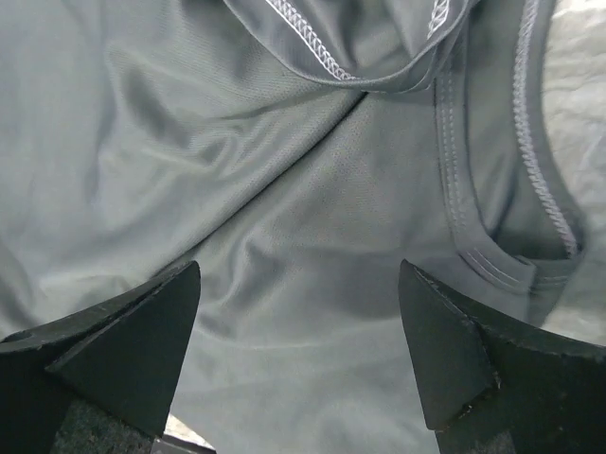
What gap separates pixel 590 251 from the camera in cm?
16.0

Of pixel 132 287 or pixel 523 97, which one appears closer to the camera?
pixel 523 97

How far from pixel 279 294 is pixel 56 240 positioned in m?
0.175

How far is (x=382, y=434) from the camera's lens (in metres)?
0.216

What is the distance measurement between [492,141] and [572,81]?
0.116ft

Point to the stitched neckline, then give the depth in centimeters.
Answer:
[473, 218], 17.1 centimeters

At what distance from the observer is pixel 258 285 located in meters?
0.216

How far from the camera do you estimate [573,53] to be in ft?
0.472

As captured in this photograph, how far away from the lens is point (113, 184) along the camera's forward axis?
0.234 metres

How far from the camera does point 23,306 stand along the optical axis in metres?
0.298

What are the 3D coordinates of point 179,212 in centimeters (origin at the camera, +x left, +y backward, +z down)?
(7.9, -22.3, -0.8)

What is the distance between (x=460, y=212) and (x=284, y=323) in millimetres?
116

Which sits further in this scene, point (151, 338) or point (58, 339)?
point (151, 338)

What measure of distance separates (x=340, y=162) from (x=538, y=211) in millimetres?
92

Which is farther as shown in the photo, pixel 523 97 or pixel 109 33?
pixel 109 33

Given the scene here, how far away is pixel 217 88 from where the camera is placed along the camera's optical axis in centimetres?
19.4

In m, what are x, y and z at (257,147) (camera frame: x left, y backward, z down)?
(0.028, -0.196, -0.041)

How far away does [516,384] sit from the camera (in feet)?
0.205
